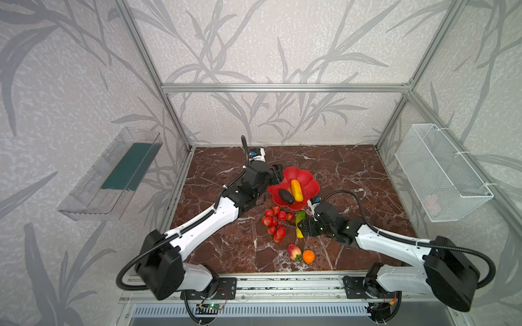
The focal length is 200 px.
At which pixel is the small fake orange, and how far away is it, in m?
(308, 256), 0.792 m
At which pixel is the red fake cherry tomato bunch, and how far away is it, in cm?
(274, 219), 87.7 cm
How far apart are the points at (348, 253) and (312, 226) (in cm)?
23.7
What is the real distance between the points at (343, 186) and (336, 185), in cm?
3.4
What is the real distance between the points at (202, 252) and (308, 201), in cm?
49.4
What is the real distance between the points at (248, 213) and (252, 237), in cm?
11.6
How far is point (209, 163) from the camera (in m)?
1.157
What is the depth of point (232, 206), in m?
0.540
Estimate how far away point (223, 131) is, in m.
1.195
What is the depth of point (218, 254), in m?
0.839
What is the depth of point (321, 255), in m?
0.839
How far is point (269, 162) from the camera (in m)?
1.148
